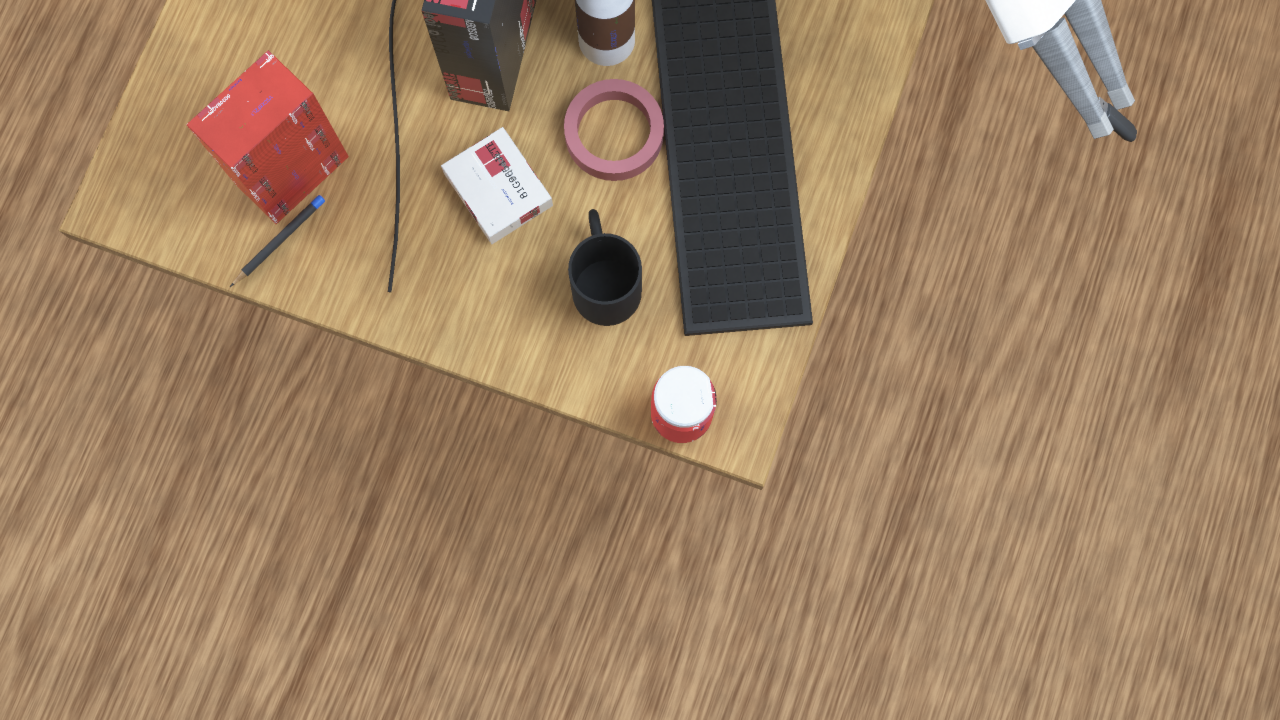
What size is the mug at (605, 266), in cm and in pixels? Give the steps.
Actual span ≈ 9.2 cm
Edges: (605, 233), (605, 325)
Span in the image = 325 − 233 = 92 px
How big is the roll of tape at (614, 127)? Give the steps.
Actual span ≈ 10.9 cm
Edges: (614, 79), (614, 180)
Span in the image = 180 − 79 = 101 px
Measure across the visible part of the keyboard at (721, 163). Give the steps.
Actual span ≈ 13.0 cm
Edges: (668, 169), (793, 156)
Span in the image = √((793 − 668)² + (169 − 156)²) = 126 px
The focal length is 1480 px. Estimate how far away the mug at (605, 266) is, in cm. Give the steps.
Distance = focal length × actual span ÷ span in the image = 1480 × 9.2 ÷ 92 = 148.0 cm
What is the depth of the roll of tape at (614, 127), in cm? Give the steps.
Distance = focal length × actual span ÷ span in the image = 1480 × 10.9 ÷ 101 = 159.7 cm
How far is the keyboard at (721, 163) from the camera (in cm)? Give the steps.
Distance = focal length × actual span ÷ span in the image = 1480 × 13.0 ÷ 126 = 152.7 cm
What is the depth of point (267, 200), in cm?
146.2
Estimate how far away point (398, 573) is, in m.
2.159
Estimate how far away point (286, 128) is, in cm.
137.9
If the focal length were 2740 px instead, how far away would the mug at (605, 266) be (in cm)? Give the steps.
Distance = focal length × actual span ÷ span in the image = 2740 × 9.2 ÷ 92 = 274.0 cm
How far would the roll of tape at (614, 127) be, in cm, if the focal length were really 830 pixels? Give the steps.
Distance = focal length × actual span ÷ span in the image = 830 × 10.9 ÷ 101 = 89.6 cm
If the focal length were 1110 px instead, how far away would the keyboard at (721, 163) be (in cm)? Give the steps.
Distance = focal length × actual span ÷ span in the image = 1110 × 13.0 ÷ 126 = 114.5 cm
